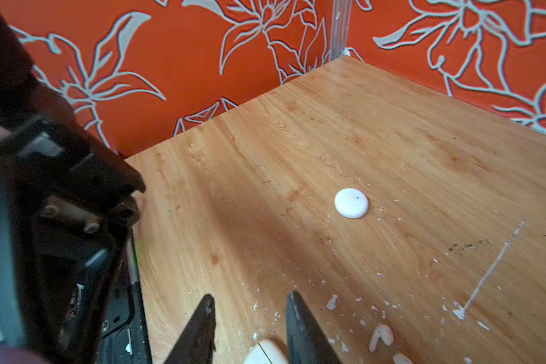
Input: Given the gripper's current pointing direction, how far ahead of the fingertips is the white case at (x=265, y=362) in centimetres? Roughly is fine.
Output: 7
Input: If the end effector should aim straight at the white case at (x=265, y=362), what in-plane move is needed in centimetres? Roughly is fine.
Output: 2 to the right / 19 down
